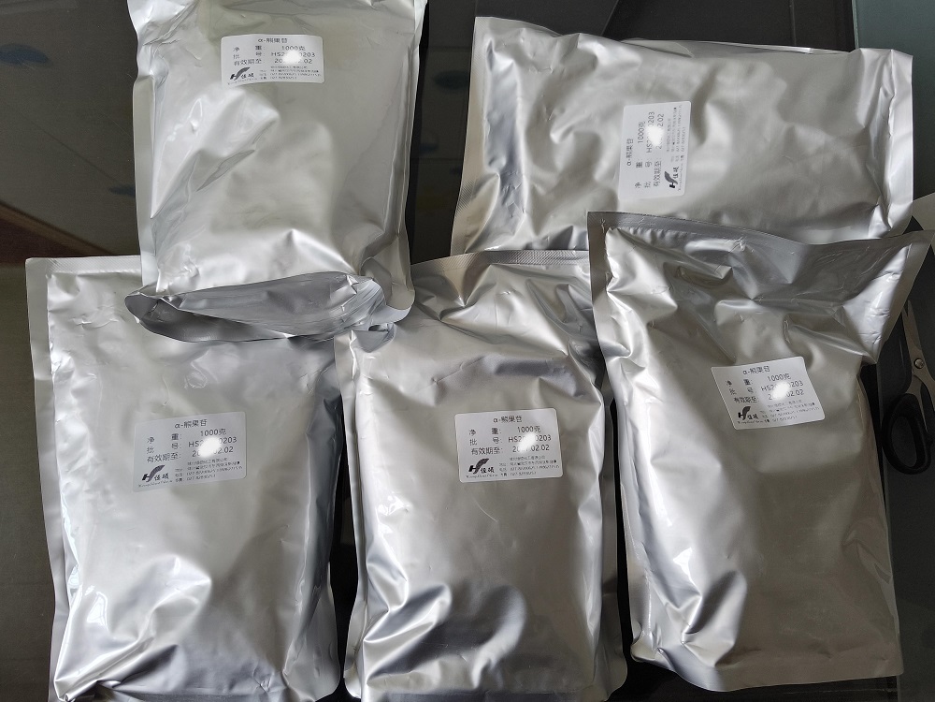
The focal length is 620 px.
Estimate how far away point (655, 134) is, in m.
0.39
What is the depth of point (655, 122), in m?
0.39
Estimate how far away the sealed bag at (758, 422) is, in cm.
40.5
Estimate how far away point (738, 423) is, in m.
0.38
